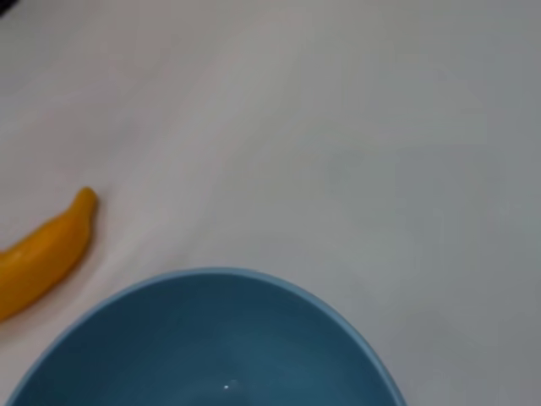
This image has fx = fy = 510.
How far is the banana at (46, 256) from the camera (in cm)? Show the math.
Real size ≈ 3.5 cm
Edge pixels: (29, 233), (63, 278)
Size in pixels = √((63 - 29)² + (278 - 233)²) = 56 px
Distance from the camera = focal length · real size / size in pixels = 510 · 3.5 / 56 = 31.9 cm
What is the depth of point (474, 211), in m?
0.258
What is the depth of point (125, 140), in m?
0.397
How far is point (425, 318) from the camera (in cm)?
23.2
